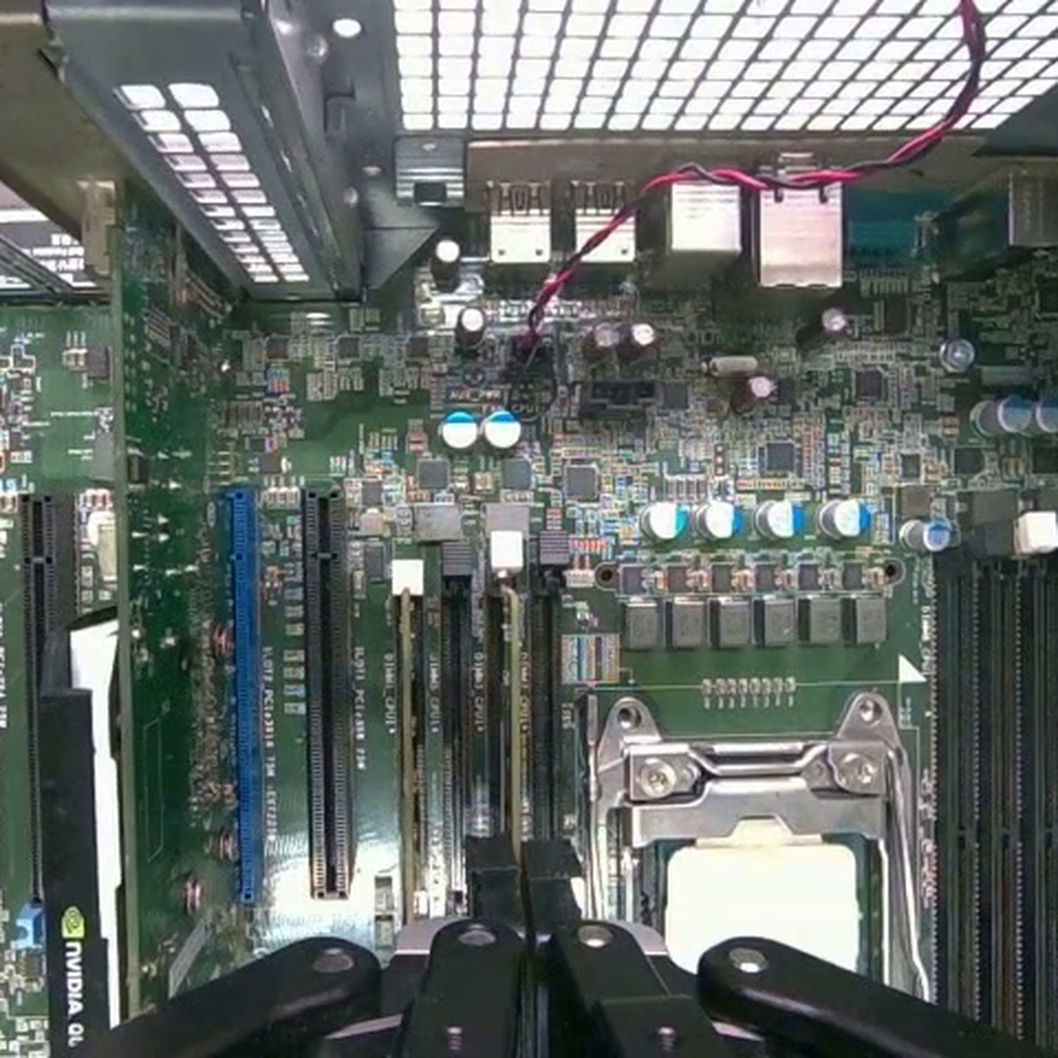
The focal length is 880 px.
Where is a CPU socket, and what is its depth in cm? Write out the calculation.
Location: (752, 884)
Opposite edges: (588, 851), (917, 844)
Apparent size = √((917 − 588)² + (851 − 844)²) = 329 px
Actual size ≈ 7.7 cm
Depth = focal length × actual size / apparent size = 880 × 7.7 / 329 = 20.6 cm
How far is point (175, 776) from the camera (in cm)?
14.5
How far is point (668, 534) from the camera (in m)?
0.194
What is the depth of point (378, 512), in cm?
19.8
